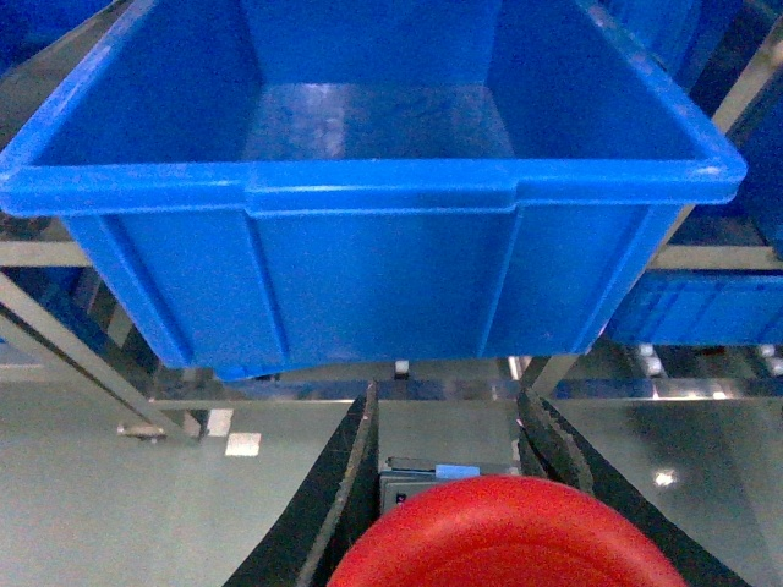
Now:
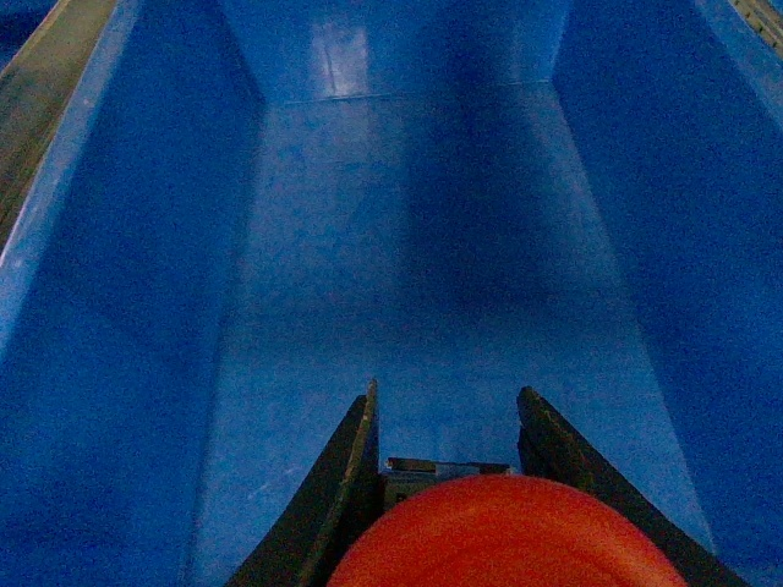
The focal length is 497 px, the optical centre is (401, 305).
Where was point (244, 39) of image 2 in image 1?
[256, 24]
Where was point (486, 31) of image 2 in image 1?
[437, 36]
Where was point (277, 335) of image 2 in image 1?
hidden
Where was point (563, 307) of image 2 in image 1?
hidden
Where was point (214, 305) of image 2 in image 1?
hidden
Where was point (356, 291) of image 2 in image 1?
hidden
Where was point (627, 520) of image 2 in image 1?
on the gripper
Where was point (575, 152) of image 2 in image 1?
[500, 121]
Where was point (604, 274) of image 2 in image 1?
hidden
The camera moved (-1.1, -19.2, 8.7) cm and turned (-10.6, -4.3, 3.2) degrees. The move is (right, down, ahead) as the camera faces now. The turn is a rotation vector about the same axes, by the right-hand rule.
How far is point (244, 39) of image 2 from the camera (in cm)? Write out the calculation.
In image 1: (256, 24)
Lens distortion: small
Corrected for the turn = (256, 24) rotated by (10.6, 4.3, -3.2) degrees = (260, -96)
Disparity in y = -96 - 39 = -135 px
Pixels from centre = -96 - 305 = -401 px
Depth = (focal length * move down - pixels from centre * move ahead) / disparity = (497 * (-19.2) - (-401) * 8.7) / (-135) = (-9542.4 - (-3488.7)) / (-135) = -6053.7 / (-135) = 44.8 cm
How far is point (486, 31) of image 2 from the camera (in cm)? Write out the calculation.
In image 1: (437, 36)
Lens distortion: small
Corrected for the turn = (437, 36) rotated by (10.6, 4.3, -3.2) degrees = (462, -104)
Disparity in y = -104 - 31 = -135 px
Pixels from centre = -104 - 305 = -409 px
Depth = (focal length * move down - pixels from centre * move ahead) / disparity = (497 * (-19.2) - (-409) * 8.7) / (-135) = (-9542.4 - (-3558.3)) / (-135) = -5984.1 / (-135) = 44.3 cm
